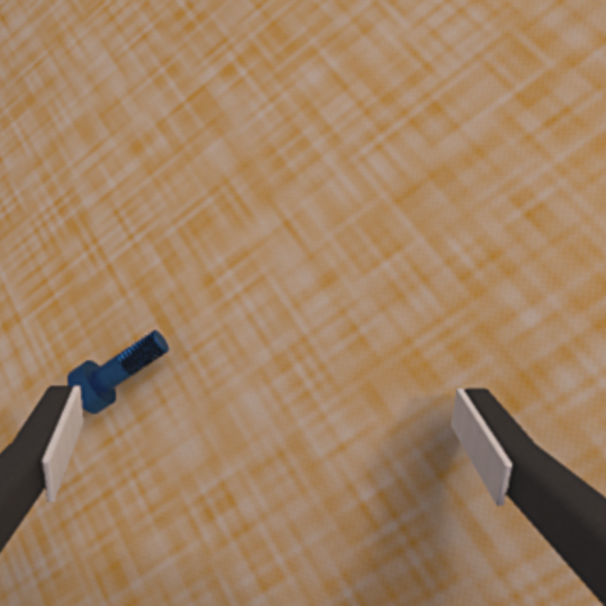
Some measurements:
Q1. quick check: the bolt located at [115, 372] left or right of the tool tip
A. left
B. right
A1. A

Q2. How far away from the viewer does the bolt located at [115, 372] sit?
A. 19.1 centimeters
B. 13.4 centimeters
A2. A

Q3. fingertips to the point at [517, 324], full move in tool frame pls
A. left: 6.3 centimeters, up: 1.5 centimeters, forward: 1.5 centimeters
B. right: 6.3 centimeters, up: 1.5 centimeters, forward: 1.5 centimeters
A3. B

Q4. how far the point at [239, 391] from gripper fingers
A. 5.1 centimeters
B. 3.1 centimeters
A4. B

